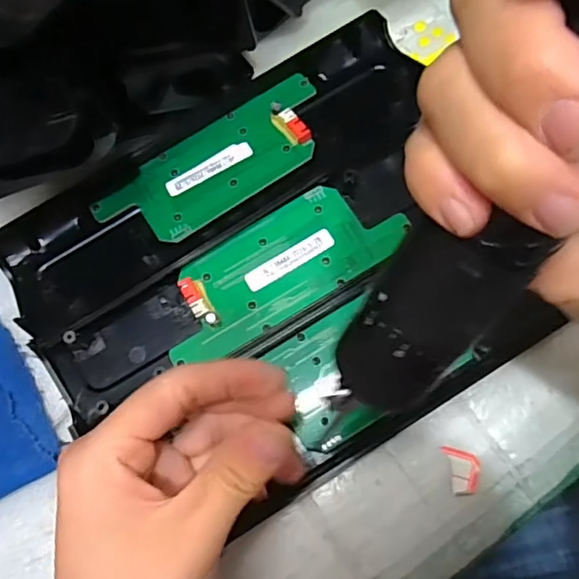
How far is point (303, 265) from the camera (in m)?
0.281
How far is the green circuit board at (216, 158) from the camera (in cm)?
29.8
